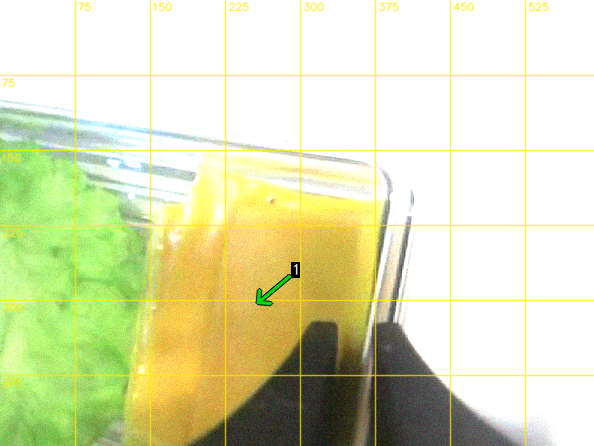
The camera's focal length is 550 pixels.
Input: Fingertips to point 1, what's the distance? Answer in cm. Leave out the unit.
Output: 5.2
